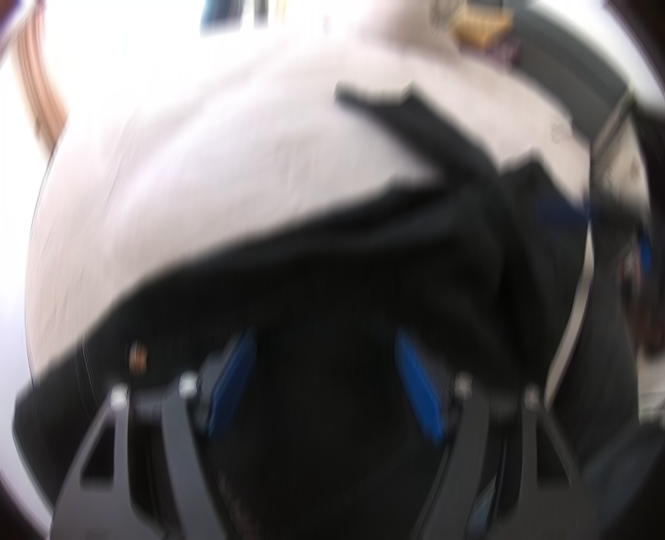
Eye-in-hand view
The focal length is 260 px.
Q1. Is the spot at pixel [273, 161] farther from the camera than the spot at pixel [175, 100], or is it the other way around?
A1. the spot at pixel [175, 100]

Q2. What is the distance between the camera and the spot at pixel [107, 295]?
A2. 5.5 inches

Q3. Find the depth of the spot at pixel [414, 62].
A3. 24.1 inches

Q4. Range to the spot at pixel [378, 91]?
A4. 15.1 inches

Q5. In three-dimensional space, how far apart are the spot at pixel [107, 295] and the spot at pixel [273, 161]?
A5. 7.5 inches

